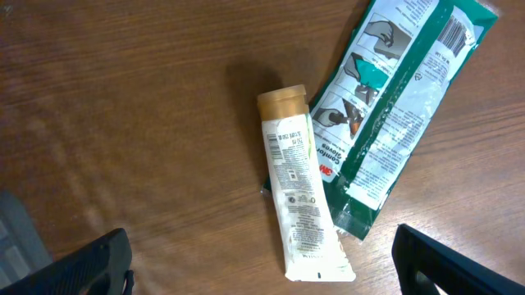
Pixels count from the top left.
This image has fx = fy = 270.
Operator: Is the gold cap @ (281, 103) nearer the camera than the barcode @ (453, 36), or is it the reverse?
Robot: The gold cap.
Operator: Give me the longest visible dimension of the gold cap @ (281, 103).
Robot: Approx. 4.3 cm.
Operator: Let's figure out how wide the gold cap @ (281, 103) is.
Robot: Approx. 2.6 cm.
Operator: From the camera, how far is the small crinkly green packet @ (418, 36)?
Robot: Approx. 28.8 cm.
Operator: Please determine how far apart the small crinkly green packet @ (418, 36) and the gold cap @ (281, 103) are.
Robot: Approx. 18.0 cm.
